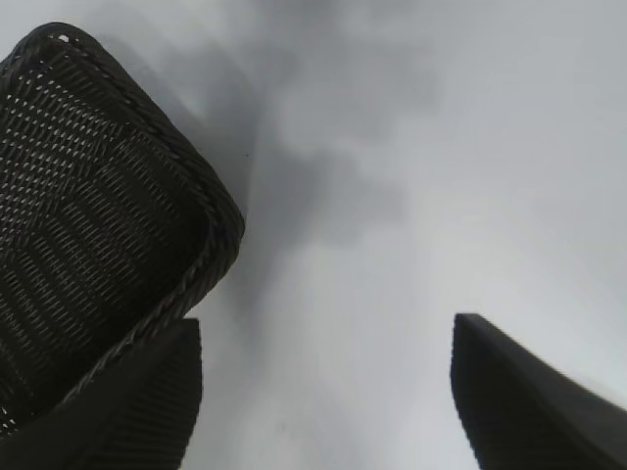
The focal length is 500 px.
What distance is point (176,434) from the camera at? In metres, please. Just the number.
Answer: 0.106
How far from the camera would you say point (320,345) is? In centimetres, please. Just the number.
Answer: 32.3
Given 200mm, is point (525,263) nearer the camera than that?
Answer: No.
